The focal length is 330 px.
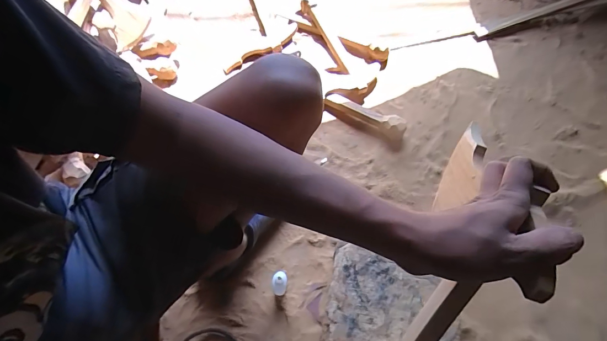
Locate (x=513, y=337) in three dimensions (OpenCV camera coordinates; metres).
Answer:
(0.408, 0.326, 0.647)

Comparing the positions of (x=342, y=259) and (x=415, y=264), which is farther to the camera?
(x=342, y=259)

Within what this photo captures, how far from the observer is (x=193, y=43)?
1073 mm

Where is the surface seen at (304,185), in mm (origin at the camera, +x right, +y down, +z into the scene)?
(1, 13, 275)

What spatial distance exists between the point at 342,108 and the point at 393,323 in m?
0.535

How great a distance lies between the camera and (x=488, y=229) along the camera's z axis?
0.243 metres

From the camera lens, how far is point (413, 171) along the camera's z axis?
804 millimetres

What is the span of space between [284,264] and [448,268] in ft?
1.663

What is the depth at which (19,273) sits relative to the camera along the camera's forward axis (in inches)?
9.54

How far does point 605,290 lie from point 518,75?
55.0 centimetres

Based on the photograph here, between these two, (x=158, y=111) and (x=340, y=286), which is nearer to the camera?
(x=158, y=111)

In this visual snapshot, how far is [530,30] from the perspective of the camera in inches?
38.32

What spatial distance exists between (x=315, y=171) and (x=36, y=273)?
0.763 ft

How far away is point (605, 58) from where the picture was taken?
94.3cm

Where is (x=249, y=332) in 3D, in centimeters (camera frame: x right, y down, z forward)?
(-10.6, 31.9, 65.2)

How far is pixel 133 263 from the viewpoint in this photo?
411 mm

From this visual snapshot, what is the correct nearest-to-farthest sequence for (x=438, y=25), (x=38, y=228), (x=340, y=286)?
(x=38, y=228) → (x=340, y=286) → (x=438, y=25)

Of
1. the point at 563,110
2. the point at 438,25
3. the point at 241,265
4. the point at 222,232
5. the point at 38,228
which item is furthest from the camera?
the point at 438,25

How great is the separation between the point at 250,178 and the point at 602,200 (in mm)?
867

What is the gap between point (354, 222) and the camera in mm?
265

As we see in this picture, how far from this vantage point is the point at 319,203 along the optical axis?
10.68 inches

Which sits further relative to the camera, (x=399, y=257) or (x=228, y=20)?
(x=228, y=20)

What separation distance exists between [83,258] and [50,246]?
0.381 feet
